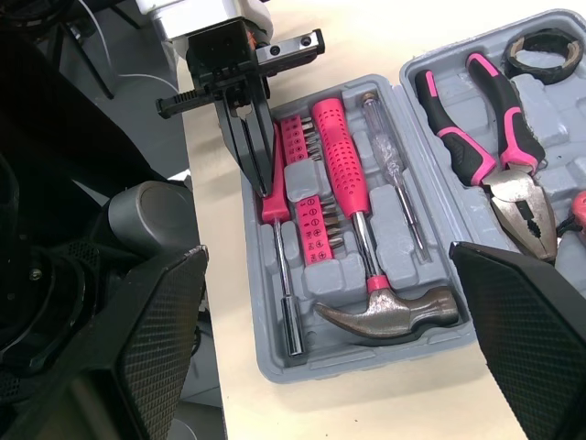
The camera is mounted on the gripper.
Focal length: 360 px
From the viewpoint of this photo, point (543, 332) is 6.3 cm away.
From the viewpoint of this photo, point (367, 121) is 25.6 cm away.
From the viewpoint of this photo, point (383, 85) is 25.9 cm away.
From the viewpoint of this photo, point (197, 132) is 32.7 cm away.
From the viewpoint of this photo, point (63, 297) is 23.4 cm away.
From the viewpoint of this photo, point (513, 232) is 19.0 cm away.
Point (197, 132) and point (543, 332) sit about 31.2 cm from each other.
